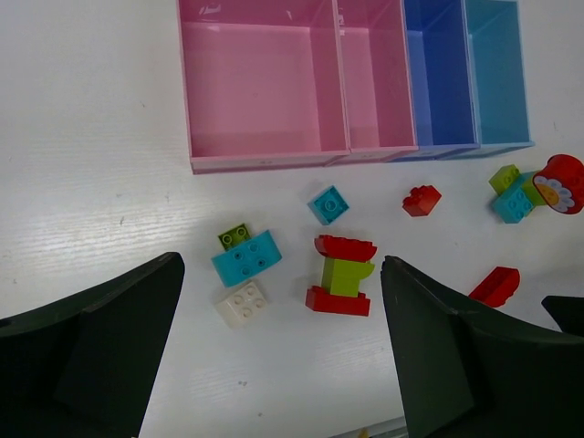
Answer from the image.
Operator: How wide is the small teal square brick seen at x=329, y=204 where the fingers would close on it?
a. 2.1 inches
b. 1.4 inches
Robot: b.
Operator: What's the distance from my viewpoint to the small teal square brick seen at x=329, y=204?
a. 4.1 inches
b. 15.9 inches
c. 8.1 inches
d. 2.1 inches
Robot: b.
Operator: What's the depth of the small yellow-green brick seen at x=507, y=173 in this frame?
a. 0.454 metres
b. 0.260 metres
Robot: a.
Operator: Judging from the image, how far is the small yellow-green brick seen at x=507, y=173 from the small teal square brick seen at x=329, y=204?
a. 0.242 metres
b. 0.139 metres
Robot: a.
